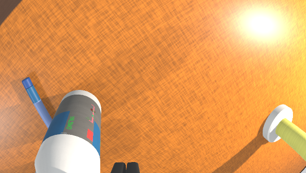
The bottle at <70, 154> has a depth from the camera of 11.6 centimeters.
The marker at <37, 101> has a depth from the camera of 19.9 centimeters.
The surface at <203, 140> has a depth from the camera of 30.3 centimeters.
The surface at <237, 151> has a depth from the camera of 34.4 centimeters.
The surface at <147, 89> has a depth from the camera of 24.2 centimeters.
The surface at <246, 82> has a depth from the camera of 28.1 centimeters.
